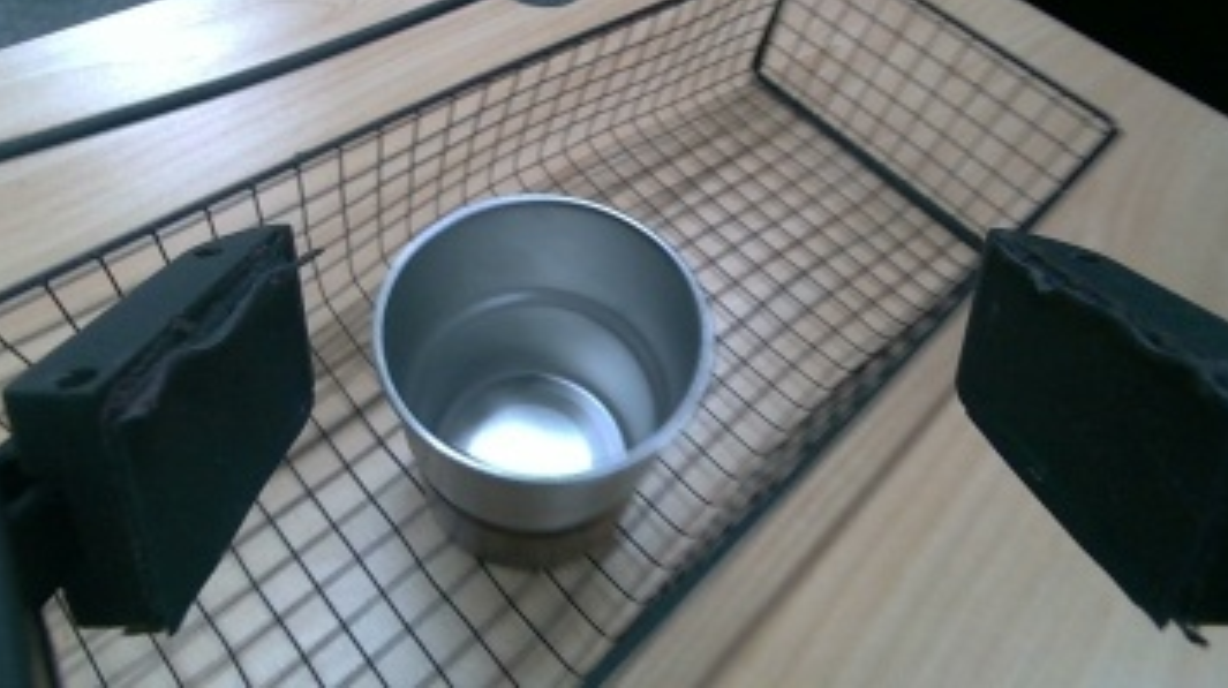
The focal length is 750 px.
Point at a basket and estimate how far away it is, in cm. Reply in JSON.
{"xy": [790, 115], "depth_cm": 36.4}
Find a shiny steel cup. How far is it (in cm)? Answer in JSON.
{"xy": [544, 337], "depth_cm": 23.9}
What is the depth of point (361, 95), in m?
0.33
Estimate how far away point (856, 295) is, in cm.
30.3
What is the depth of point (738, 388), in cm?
26.9
